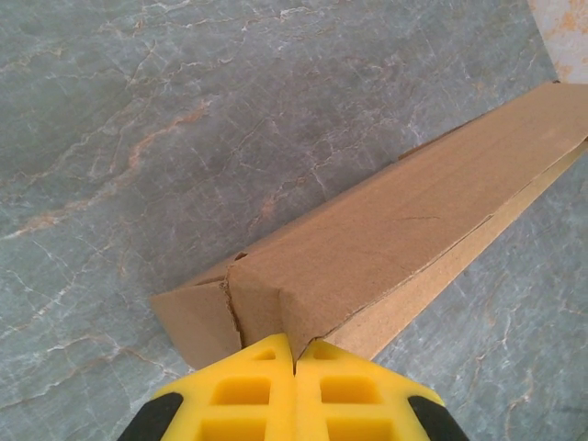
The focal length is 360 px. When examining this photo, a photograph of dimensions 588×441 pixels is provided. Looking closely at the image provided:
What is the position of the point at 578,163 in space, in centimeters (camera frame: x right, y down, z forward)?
(44.0, -8.7, 54.5)

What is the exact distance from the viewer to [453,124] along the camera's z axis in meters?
0.443

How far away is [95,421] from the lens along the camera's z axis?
233 mm

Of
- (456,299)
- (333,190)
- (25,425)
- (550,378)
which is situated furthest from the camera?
(550,378)

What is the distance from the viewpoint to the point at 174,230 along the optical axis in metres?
0.279

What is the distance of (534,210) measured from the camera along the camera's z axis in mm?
475

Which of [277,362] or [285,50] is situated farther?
[285,50]

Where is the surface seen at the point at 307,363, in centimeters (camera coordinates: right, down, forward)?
(0.4, 3.0, 7.5)

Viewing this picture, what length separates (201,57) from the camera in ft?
1.048

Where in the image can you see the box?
(395,239)

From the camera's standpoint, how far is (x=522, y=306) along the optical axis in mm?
426

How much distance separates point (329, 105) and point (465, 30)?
28.1cm

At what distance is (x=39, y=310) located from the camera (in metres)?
0.233

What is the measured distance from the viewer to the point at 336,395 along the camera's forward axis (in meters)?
0.072

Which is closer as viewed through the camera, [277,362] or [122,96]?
[277,362]

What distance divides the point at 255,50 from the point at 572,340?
1.677 ft

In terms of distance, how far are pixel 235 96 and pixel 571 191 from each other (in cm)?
50.6

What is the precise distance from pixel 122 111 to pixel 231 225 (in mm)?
123
